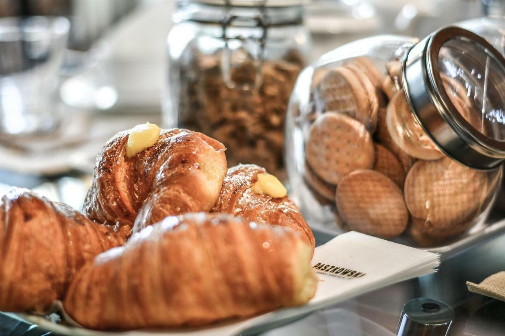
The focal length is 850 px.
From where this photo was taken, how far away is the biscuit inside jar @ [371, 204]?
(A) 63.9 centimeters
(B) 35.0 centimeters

A

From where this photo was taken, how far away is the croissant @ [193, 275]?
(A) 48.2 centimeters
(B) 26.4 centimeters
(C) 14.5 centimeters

A

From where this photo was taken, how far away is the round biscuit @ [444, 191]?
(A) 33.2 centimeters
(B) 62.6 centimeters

B

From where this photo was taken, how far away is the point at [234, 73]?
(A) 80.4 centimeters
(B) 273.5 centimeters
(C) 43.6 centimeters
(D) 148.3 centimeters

A

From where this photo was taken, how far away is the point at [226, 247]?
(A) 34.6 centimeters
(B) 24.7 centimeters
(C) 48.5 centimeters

C

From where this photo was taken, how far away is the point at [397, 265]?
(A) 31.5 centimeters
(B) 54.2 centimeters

B

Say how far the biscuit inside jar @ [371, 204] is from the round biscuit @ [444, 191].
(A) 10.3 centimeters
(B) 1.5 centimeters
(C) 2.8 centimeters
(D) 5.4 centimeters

D

